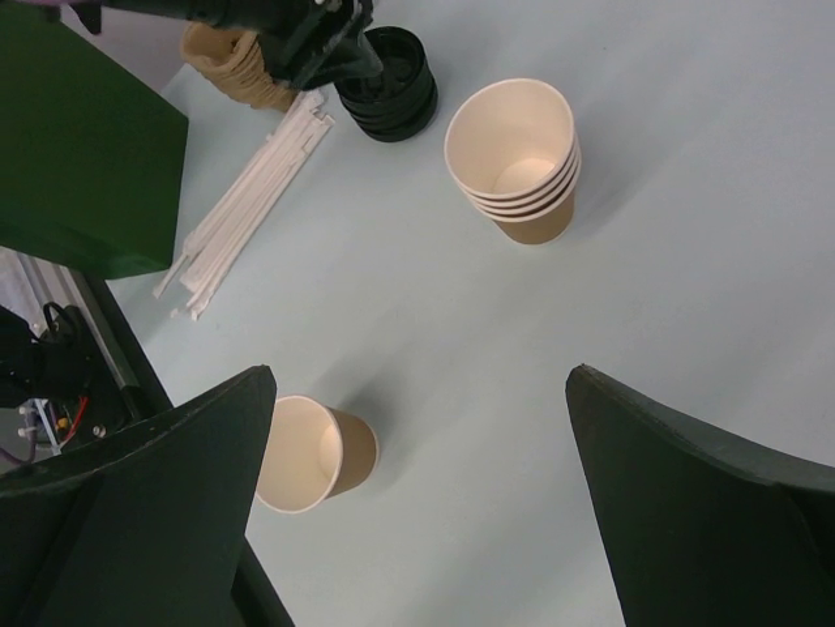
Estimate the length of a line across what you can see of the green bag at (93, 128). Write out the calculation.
Real size ≈ 24.8 cm
Edge pixels: (93, 47), (93, 273)
Size in pixels = 273 - 47 = 226 px
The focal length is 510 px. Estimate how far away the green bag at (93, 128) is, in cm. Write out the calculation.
Depth = focal length · real size / size in pixels = 510 · 24.8 / 226 = 56.0 cm
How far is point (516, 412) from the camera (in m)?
0.423
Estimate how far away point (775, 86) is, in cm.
40.8
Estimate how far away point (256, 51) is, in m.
0.506
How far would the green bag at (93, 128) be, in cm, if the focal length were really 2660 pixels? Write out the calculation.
Depth = focal length · real size / size in pixels = 2660 · 24.8 / 226 = 291.9 cm
